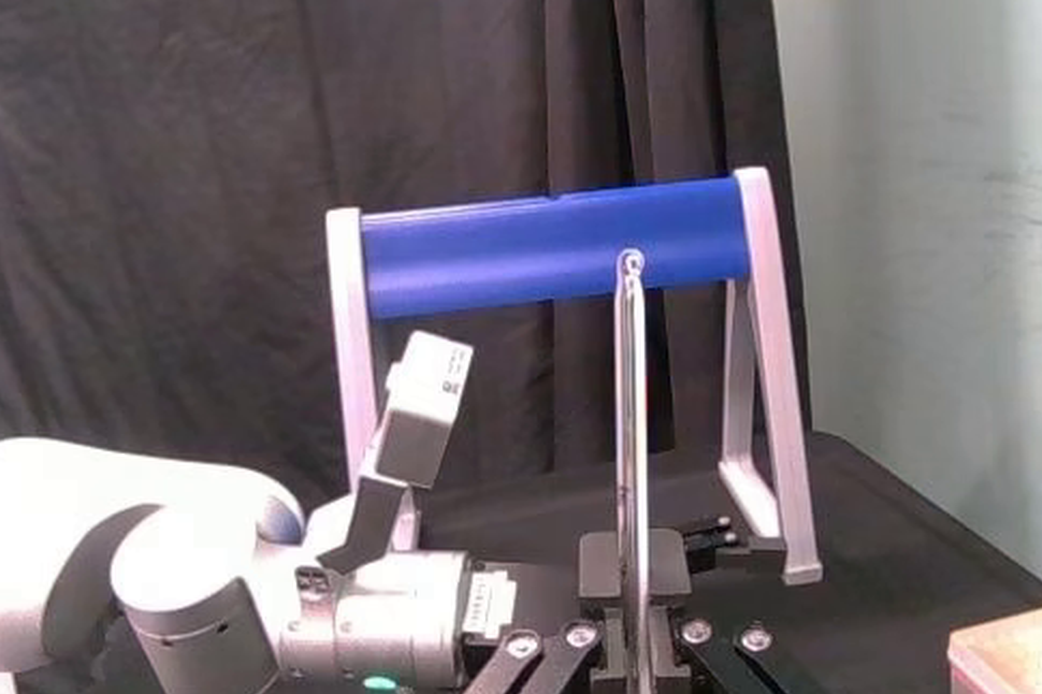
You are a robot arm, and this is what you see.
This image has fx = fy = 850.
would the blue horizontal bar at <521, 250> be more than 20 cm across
No
